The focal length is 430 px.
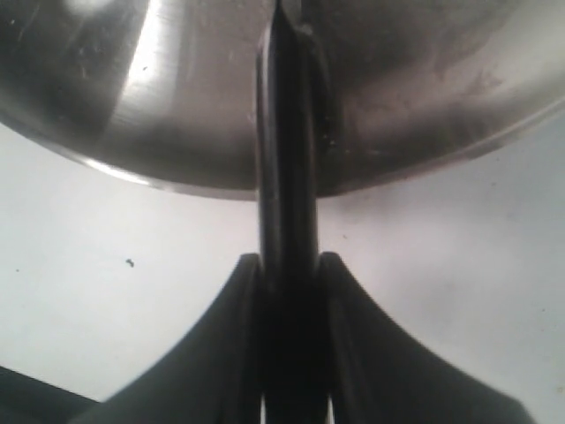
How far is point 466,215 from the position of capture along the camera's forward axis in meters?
0.14

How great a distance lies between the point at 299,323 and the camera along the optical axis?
0.10 metres

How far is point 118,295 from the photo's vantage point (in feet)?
0.59

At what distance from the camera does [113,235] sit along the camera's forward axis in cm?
17.1

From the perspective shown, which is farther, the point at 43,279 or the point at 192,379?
the point at 43,279

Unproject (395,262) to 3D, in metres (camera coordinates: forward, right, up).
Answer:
(0.150, 0.039, -0.024)

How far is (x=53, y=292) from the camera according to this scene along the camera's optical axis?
0.19 m

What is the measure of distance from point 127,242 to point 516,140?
14.0 cm

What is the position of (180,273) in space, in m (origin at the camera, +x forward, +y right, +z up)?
(0.170, -0.039, -0.031)

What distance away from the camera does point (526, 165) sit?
13.2 cm

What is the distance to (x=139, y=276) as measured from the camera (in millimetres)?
174

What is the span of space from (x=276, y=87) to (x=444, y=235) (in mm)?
81

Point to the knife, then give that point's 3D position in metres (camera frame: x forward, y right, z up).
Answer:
[284,132], at (0.098, 0.001, 0.014)

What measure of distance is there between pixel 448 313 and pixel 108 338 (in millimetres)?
138

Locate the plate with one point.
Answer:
[160,106]

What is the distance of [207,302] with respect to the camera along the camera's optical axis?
6.74 inches

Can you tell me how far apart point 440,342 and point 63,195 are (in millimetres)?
150

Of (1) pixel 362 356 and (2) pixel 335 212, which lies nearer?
(1) pixel 362 356
